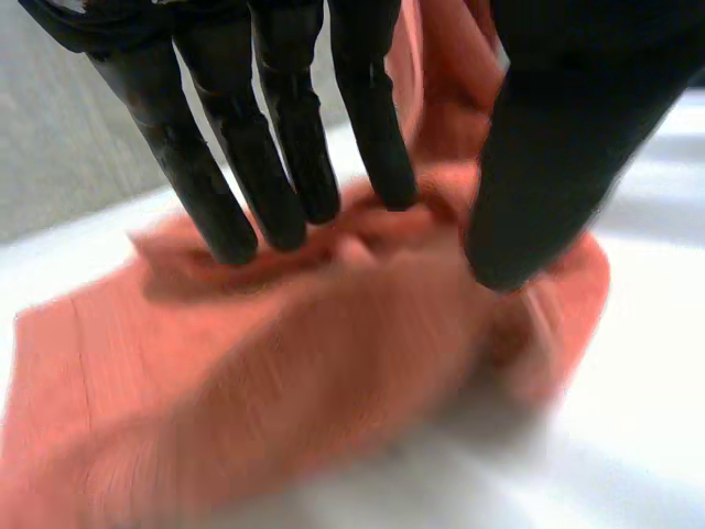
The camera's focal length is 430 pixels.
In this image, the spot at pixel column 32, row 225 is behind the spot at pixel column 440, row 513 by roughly 42.7 centimeters.
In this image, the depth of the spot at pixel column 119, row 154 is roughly 68.2 centimeters.
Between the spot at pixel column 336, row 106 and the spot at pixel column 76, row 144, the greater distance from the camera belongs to the spot at pixel column 336, row 106.
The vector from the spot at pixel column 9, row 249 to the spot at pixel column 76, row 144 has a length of 17.8 centimeters.
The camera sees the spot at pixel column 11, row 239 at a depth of 62.6 centimeters.
